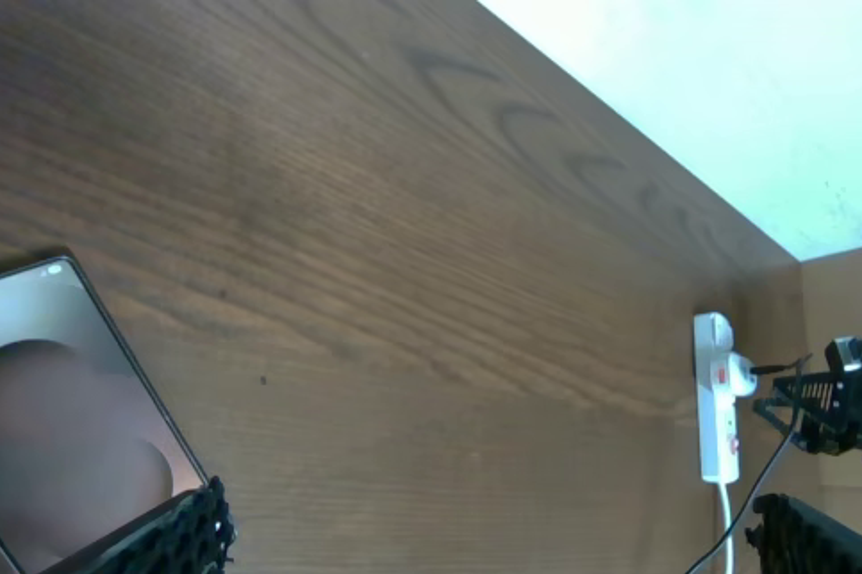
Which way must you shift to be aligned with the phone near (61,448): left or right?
left
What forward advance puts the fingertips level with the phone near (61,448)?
That'd be 13.4cm.
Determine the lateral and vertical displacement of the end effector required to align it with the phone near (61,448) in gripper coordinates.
Move 19.9cm to the left and 9.1cm down.
